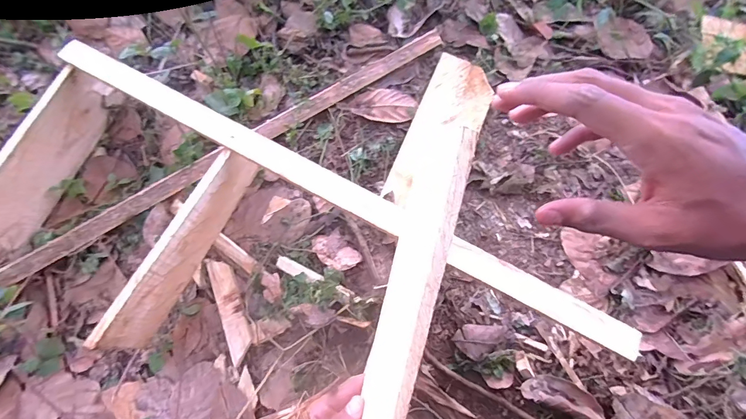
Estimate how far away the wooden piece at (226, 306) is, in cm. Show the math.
Endpoints: (208, 259), (237, 368)
Physical size: about 16.4 cm
Size in the image = sqrt((237 - 208)^2 + (368 - 259)^2) = 113 px
Focal length: about 390 px
Distance = focal length * physical size / size in the image = 390 * 16.4 / 113 = 56.6 cm
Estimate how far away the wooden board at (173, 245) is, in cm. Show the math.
Endpoints: (247, 159), (112, 348)
Physical size: about 32.1 cm
Size in the image = sqrt((247 - 112)^2 + (348 - 159)^2) = 232 px
Distance = focal length * physical size / size in the image = 390 * 32.1 / 232 = 54.0 cm
